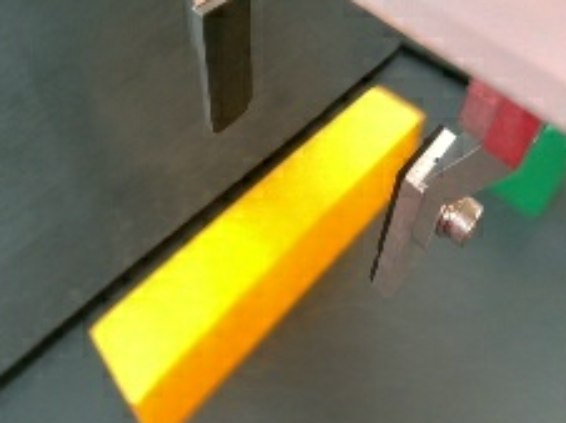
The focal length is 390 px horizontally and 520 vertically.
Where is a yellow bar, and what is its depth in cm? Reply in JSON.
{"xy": [184, 329], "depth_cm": 16.8}
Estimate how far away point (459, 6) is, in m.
0.060
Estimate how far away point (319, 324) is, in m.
0.209
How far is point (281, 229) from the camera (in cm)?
19.4
